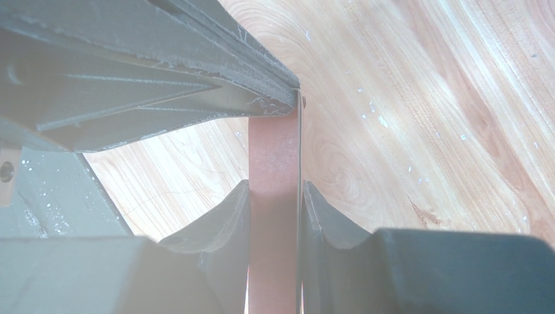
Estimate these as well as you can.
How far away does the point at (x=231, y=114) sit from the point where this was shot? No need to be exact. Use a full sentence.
From the viewpoint of this photo, the point at (x=231, y=114) is 11cm away.
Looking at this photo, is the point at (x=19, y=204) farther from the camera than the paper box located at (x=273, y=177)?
Yes.
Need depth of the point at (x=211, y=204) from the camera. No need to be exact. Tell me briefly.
From the lens, the point at (x=211, y=204) is about 22cm away.
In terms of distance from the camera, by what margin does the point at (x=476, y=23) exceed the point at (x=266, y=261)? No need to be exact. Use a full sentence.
The point at (x=476, y=23) sits deeper in the scene than the point at (x=266, y=261), by 5cm.
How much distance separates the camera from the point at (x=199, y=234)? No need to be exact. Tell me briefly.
The point at (x=199, y=234) lies at roughly 8cm from the camera.
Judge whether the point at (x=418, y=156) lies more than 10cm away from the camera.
Yes.
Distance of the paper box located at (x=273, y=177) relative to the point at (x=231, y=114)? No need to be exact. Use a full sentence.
In the real scene, the point at (x=231, y=114) and the paper box located at (x=273, y=177) are separated by 3cm, point to point.
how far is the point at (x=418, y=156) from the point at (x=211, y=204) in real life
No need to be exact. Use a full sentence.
The straight-line distance between the point at (x=211, y=204) and the point at (x=418, y=156) is 15cm.
